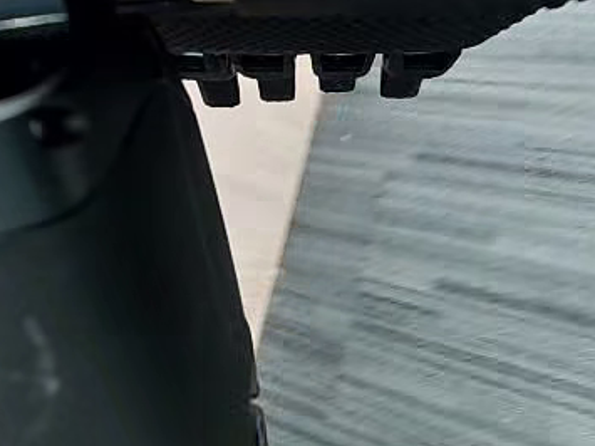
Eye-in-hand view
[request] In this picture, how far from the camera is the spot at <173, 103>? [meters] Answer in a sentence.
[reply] The spot at <173, 103> sits 0.064 meters from the camera.
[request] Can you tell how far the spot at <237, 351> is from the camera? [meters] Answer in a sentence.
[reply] Seen from the camera, the spot at <237, 351> lies at a depth of 0.081 meters.
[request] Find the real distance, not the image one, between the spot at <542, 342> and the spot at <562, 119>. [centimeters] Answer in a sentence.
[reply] Going straight from the spot at <542, 342> to the spot at <562, 119> covers 24.6 centimeters.
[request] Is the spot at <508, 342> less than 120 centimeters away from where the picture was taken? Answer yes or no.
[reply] Yes.
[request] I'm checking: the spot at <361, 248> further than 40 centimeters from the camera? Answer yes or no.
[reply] Yes.
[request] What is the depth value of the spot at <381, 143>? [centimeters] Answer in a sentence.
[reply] Measured from the camera, the spot at <381, 143> is 64.8 centimeters away.
